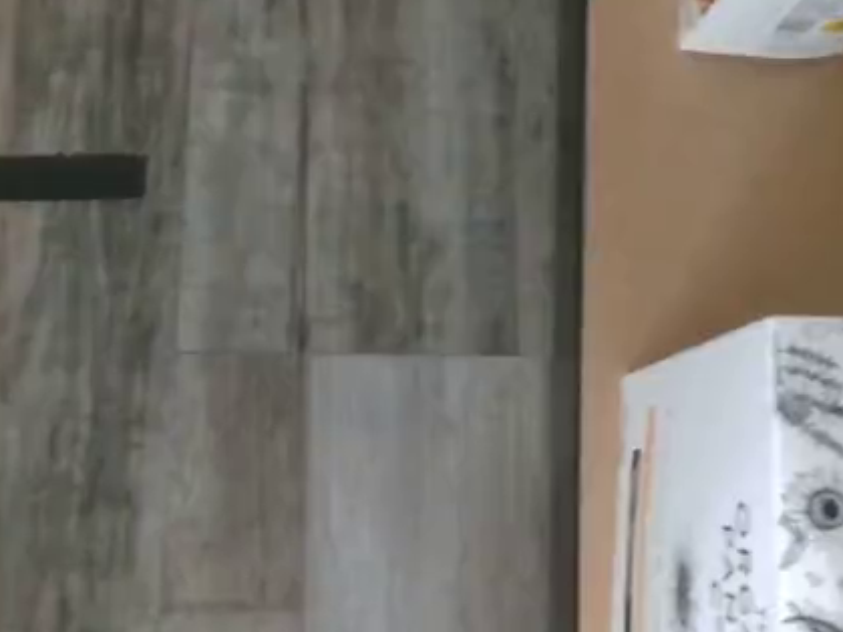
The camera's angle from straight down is 7°.
